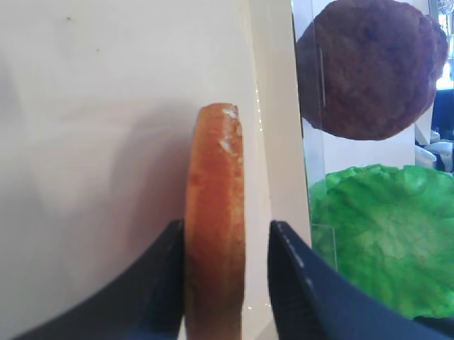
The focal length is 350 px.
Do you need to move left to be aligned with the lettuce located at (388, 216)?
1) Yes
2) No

2

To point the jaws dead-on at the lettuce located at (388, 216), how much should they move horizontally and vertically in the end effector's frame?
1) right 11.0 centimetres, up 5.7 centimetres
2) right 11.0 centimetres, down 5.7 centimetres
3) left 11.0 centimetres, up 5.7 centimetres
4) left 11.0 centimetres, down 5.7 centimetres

2

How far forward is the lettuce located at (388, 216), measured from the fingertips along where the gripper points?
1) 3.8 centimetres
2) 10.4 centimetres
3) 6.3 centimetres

2

